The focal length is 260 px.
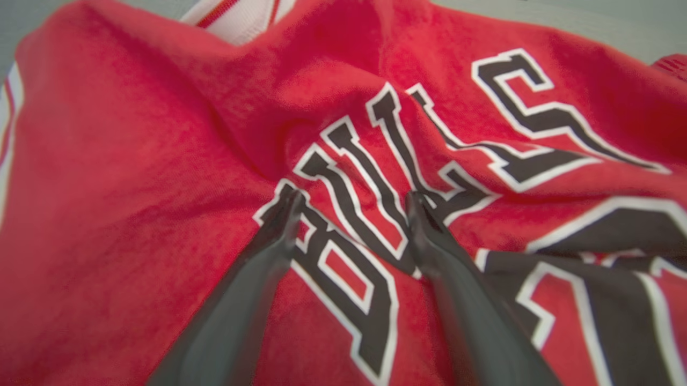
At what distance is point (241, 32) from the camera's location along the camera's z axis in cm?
13.2

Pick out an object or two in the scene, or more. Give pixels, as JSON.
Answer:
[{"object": "lettering", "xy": [516, 112]}]

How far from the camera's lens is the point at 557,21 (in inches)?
6.17
